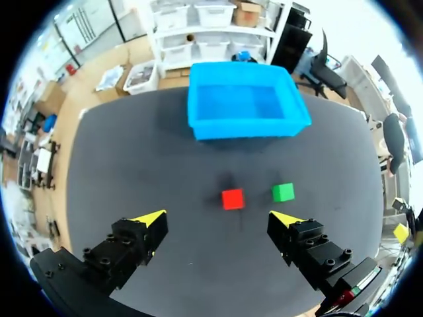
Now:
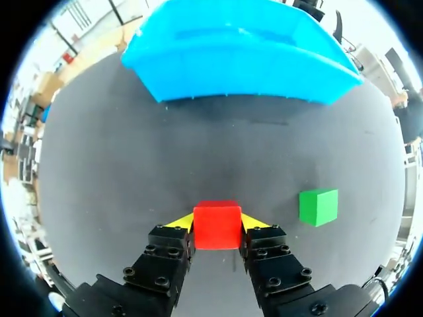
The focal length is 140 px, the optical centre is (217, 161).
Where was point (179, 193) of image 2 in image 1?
[209, 188]
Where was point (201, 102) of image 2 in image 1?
[218, 141]
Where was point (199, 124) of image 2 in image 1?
[218, 153]
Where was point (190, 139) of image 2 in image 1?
[214, 161]
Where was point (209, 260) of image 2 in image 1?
[224, 225]
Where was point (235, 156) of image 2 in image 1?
[236, 169]
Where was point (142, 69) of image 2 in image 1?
[194, 126]
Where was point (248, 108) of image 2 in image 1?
[242, 145]
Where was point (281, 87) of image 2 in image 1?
[260, 132]
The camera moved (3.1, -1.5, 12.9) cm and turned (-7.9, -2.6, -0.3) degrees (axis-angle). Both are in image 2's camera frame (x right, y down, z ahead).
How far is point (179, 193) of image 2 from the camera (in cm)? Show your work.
Same point in image 1: (209, 188)
Lens distortion: small
Corrected for the turn = (209, 188) rotated by (7.9, 2.6, 0.3) degrees = (215, 168)
Shift in x = 215 - 179 = 36 px
Pixels from centre = 215 - 217 = -2 px
Depth = (focal length * move right - pixels from centre * move ahead) / shift = (140 * 3.1 - (-2) * 12.9) / 36 = (434 - (-25.8)) / 36 = 459.8 / 36 = 12.8 cm
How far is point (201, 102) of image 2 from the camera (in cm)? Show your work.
Same point in image 1: (218, 141)
Lens distortion: too large to triangulate
Depth by eye ≈ 13.1 cm
